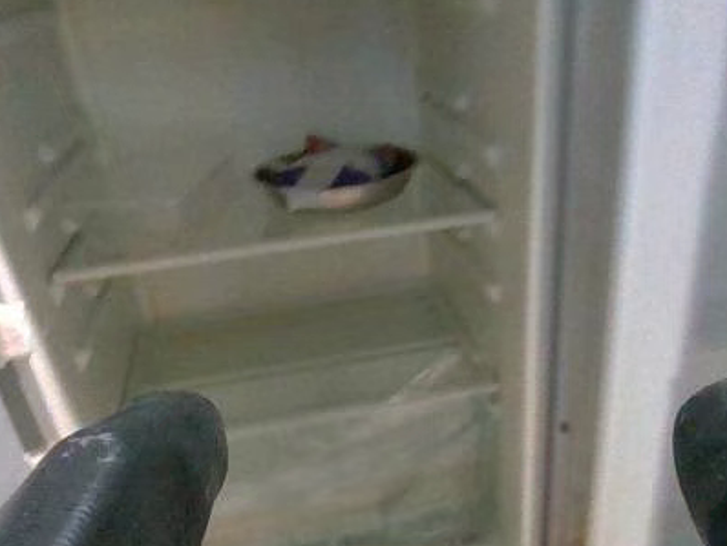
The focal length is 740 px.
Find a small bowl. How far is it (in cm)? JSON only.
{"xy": [337, 170], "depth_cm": 71.0}
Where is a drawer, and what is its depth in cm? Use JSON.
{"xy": [333, 457], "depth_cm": 78.4}
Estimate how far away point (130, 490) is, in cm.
7.2
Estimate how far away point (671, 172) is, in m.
0.46
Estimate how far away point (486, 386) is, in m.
0.77
